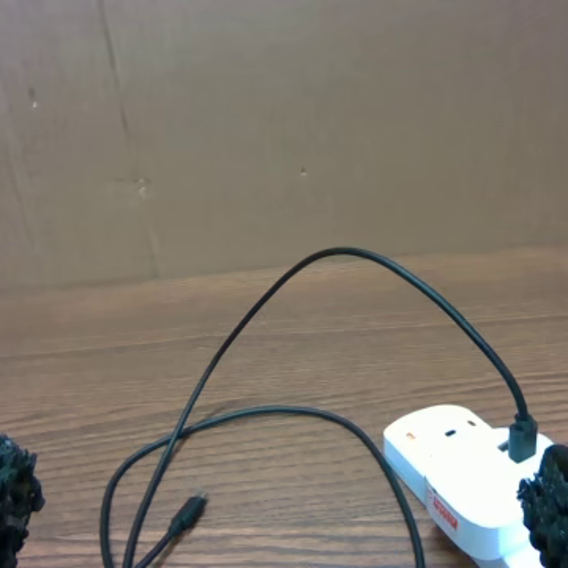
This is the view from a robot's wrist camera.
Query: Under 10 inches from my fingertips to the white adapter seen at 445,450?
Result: yes
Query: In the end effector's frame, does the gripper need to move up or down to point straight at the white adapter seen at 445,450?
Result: down
